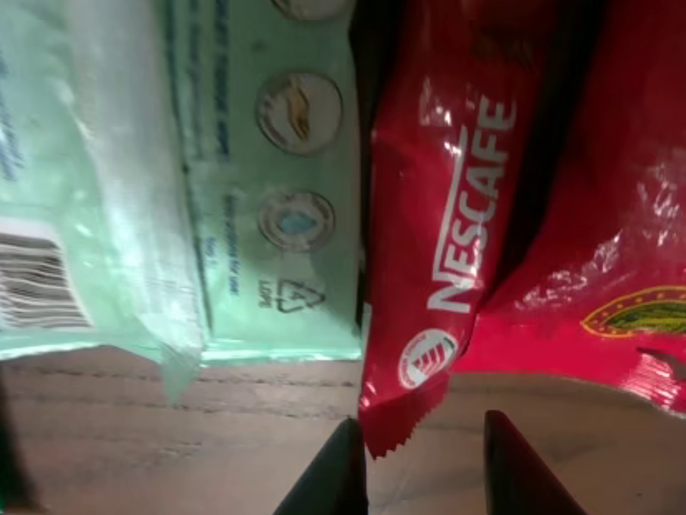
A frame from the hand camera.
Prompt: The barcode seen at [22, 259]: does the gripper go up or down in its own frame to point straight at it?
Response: up

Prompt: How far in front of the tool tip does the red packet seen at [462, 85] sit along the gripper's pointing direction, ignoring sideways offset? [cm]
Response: 2.3 cm

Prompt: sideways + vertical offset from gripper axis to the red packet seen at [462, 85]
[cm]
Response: 0.9 cm to the right; 6.1 cm up

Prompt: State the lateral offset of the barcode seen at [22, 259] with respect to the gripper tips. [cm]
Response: 6.5 cm to the left

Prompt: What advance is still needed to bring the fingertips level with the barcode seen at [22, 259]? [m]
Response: 0.010 m

